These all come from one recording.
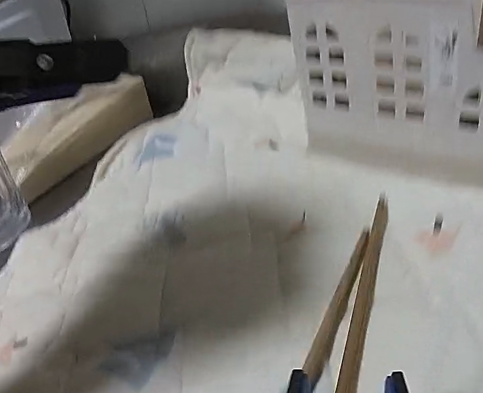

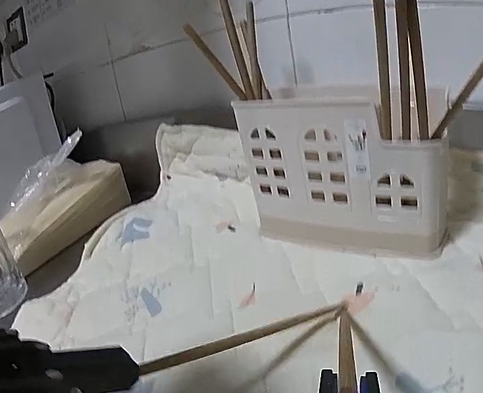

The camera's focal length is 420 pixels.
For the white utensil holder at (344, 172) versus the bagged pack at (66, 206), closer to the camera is the white utensil holder.
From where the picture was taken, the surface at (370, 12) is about 0.409 m away.
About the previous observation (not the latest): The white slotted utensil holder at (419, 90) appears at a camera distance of 0.264 m.
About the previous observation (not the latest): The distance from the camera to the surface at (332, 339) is 0.191 m.
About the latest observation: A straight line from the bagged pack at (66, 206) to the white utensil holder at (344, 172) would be 0.415 m long.
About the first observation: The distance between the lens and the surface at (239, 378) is 0.187 m.
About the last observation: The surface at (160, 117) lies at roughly 0.618 m from the camera.
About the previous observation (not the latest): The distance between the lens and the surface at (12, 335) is 0.260 m.
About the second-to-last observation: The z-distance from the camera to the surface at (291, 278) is 0.237 m.
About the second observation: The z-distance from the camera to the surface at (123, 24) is 0.608 m.
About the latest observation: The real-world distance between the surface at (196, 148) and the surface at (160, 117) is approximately 0.105 m.
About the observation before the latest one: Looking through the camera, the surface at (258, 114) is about 0.449 m away.
